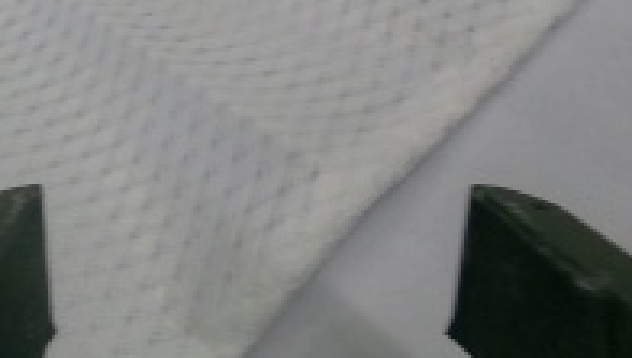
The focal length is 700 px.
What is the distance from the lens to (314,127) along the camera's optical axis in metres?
0.161

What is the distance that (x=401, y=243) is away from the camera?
0.487 ft

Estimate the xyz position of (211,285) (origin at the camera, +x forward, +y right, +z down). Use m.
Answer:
(0.142, -0.022, 0.022)

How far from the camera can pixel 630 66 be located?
0.558ft

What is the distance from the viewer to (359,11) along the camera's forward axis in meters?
0.179

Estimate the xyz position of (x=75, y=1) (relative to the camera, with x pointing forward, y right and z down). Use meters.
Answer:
(0.181, -0.064, -0.047)

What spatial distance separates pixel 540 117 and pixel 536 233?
0.083m

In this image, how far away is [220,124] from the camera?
0.161 meters

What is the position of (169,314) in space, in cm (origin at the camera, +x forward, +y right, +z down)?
(13.9, -3.0, 2.7)

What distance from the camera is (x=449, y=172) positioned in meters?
0.157

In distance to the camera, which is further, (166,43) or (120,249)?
(166,43)

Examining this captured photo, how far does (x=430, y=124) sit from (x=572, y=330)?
0.088 m

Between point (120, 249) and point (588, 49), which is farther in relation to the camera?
point (588, 49)

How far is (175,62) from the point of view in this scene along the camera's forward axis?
0.171 meters

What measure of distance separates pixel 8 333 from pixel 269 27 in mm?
119

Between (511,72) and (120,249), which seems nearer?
(120,249)

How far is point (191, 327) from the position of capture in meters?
0.137

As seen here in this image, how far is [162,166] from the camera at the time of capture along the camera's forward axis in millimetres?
156

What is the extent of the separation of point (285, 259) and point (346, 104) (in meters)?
0.041

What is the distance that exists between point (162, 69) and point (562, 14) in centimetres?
9.6
